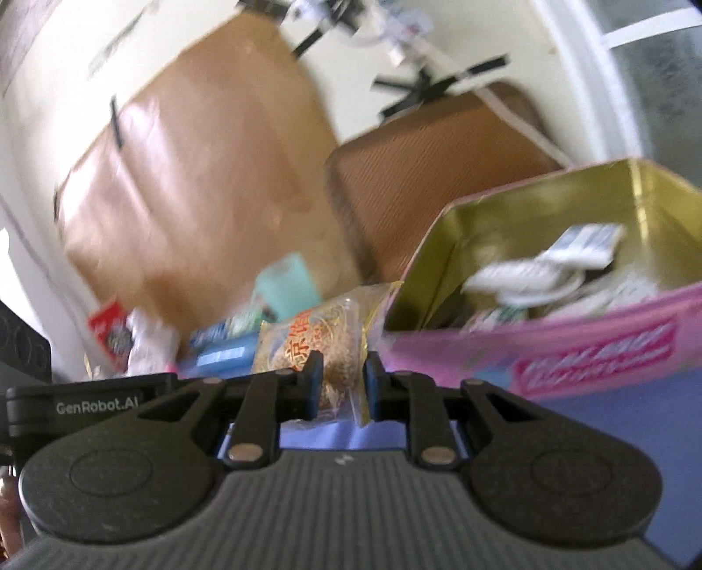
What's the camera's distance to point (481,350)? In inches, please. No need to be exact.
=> 7in
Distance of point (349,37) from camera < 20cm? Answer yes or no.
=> No
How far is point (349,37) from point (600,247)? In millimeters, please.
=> 458mm
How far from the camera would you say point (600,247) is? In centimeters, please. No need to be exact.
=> 24cm
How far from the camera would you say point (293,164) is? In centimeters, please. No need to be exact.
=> 51cm
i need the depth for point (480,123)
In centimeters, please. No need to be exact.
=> 41cm
